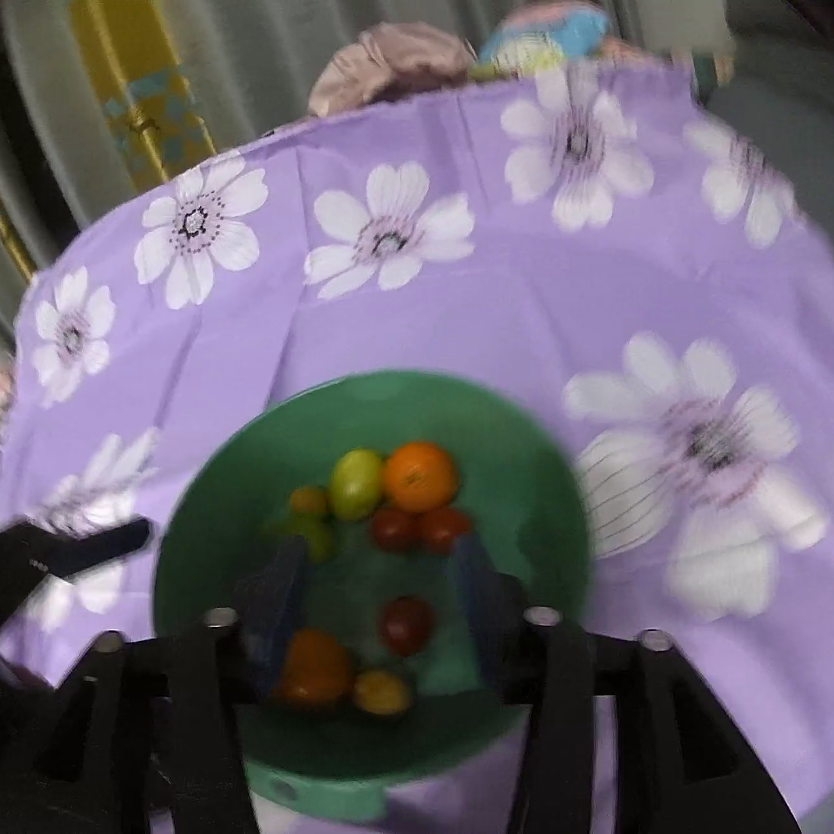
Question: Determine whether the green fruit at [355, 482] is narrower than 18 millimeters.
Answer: no

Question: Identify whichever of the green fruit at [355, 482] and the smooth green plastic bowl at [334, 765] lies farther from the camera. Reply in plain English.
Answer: Ranking the green fruit at [355, 482] and the smooth green plastic bowl at [334, 765] by depth, the farther comes out as the green fruit.

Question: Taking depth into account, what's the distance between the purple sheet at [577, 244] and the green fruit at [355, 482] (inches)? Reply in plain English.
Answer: Between the purple sheet at [577, 244] and the green fruit at [355, 482], the distance is 16.8 inches.

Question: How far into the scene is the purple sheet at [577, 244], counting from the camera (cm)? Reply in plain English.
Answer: Seen from the camera, the purple sheet at [577, 244] lies at a depth of 42.2 centimeters.

